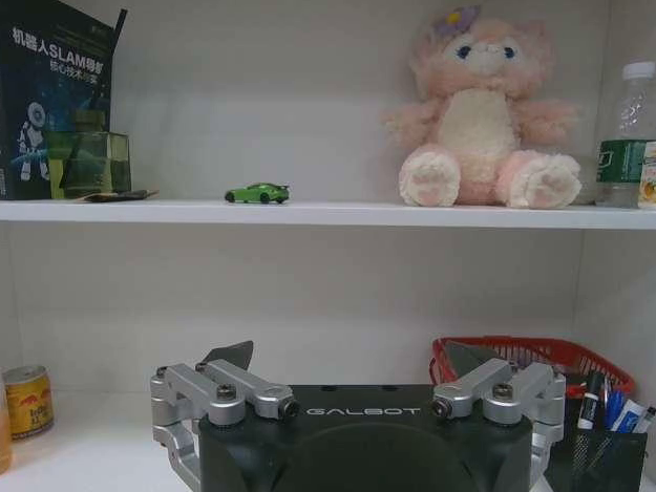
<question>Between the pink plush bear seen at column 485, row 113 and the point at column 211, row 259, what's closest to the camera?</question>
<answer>The pink plush bear seen at column 485, row 113.</answer>
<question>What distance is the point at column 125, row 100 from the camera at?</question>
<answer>About 26 in.</answer>
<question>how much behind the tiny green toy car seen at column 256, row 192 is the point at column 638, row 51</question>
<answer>About 3 in.</answer>
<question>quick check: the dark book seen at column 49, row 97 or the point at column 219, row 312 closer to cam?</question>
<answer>The dark book seen at column 49, row 97.</answer>
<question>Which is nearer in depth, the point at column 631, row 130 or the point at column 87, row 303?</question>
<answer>The point at column 631, row 130.</answer>
